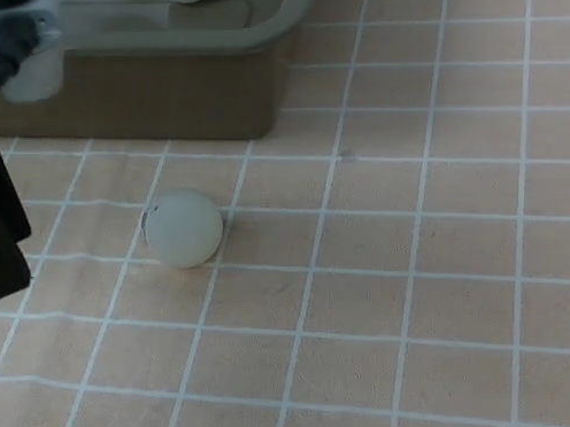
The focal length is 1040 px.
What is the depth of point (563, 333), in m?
0.452
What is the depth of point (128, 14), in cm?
68.3
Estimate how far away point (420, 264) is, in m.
0.495
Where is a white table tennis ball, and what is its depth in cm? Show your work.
Location: (182, 219)
Opposite edges: (144, 228), (223, 228)
Size in the image = 223 - 144 = 79 px
True size: about 3.9 cm
Depth = focal length * true size / size in the image = 1040 * 3.9 / 79 = 51.3 cm
